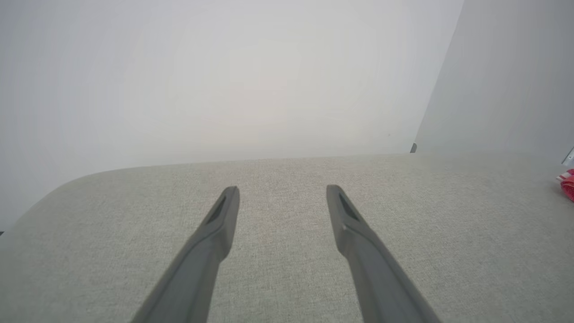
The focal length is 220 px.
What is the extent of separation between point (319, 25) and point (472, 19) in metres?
0.448

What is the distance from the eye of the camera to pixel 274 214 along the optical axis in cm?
27.9

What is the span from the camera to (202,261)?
0.064 meters

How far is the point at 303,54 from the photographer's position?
55.5 cm

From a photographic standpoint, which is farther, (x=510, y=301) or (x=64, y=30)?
(x=64, y=30)

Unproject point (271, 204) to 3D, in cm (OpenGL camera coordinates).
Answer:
(-2.0, -6.9, -29.7)

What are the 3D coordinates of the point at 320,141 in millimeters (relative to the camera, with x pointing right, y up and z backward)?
(105, 36, -681)

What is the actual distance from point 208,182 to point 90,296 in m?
0.189

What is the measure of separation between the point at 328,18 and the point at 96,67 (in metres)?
0.565

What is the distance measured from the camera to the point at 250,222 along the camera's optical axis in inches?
10.50

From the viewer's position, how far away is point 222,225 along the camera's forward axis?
7.6 cm

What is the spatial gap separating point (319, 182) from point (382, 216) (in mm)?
103

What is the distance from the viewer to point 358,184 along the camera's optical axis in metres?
0.340

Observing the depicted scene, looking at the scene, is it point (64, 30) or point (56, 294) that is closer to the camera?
point (56, 294)

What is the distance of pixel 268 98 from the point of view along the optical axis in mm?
593

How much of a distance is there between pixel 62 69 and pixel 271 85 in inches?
19.64

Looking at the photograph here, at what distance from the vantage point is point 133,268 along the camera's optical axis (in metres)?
0.214

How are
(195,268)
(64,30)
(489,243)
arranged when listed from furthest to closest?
(64,30) > (489,243) > (195,268)

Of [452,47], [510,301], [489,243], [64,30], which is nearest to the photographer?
[510,301]

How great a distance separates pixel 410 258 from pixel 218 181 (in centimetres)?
27.8

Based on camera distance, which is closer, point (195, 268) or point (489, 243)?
point (195, 268)

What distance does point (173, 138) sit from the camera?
0.608 metres

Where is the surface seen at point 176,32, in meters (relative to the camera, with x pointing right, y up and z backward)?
(-0.250, 0.276, -0.491)
